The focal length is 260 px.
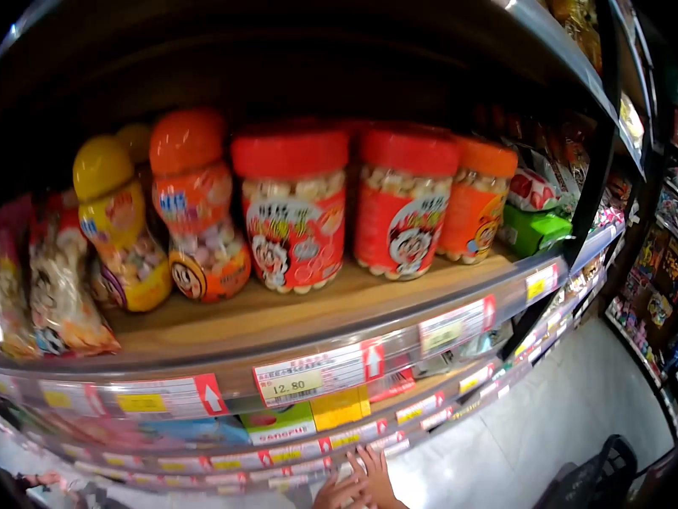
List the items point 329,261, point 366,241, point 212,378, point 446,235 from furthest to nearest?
point 446,235
point 366,241
point 329,261
point 212,378

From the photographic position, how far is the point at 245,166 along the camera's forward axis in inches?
5.97

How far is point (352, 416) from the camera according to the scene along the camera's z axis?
0.320 metres

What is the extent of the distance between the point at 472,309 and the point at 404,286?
72 millimetres

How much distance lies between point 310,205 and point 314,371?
0.372 ft

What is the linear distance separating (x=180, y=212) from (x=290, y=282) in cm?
9.7

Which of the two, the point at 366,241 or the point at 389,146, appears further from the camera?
the point at 366,241

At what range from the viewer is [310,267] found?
193 mm

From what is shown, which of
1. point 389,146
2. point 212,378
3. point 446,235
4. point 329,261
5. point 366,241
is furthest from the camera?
point 446,235

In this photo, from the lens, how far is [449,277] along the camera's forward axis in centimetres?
23.6

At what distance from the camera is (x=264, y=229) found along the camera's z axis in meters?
0.172

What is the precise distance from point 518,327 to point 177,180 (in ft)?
1.838

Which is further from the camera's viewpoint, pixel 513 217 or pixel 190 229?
pixel 513 217

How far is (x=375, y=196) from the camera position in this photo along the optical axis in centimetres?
19.6

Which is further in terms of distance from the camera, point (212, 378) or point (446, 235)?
point (446, 235)

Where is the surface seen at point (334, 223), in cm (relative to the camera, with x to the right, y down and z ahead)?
(-0.4, -2.2, 18.6)

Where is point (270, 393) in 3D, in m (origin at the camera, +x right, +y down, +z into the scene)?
(-0.048, 0.098, 0.160)

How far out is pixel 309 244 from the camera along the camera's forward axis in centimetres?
18.0

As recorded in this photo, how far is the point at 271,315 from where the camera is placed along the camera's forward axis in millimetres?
188

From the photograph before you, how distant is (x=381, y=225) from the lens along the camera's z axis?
7.95 inches

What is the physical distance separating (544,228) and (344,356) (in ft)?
0.858

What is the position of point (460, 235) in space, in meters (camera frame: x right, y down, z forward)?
(0.119, -0.019, 0.235)

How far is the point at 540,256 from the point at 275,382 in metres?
0.326
